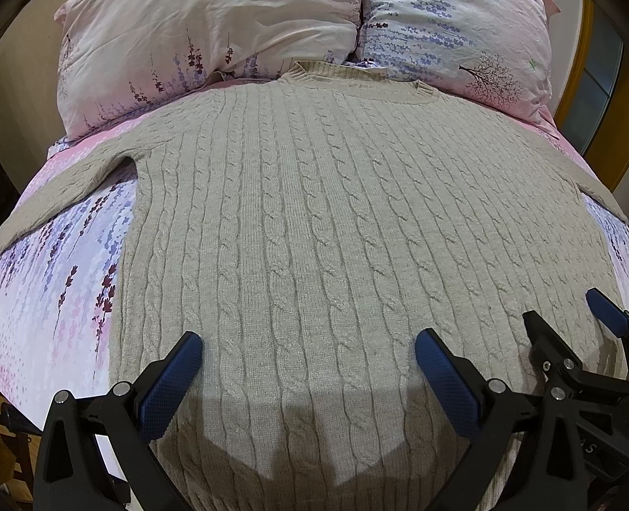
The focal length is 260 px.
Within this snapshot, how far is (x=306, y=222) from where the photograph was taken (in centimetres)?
14.4

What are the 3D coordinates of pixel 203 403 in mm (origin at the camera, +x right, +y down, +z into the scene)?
(-48, 64, 91)

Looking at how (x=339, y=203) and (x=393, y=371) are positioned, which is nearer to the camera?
(x=393, y=371)

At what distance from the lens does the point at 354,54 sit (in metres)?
0.320

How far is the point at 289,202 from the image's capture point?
0.153 metres

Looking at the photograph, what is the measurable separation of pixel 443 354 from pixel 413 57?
0.398 m

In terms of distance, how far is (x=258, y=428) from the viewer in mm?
87

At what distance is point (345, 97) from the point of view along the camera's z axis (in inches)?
10.18

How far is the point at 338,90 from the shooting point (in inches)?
10.45

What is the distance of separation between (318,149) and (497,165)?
0.590ft

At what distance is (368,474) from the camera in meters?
0.075

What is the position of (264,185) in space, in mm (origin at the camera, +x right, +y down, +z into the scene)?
(-33, -46, 162)

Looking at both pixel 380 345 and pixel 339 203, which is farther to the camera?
pixel 339 203

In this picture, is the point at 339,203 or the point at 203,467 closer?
the point at 203,467

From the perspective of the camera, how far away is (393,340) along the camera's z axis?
0.357ft

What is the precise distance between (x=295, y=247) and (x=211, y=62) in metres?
0.313

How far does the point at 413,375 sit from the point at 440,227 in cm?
9.2

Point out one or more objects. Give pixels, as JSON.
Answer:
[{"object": "beige cable-knit sweater", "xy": [310, 224]}, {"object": "bed sheet", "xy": [62, 290]}]
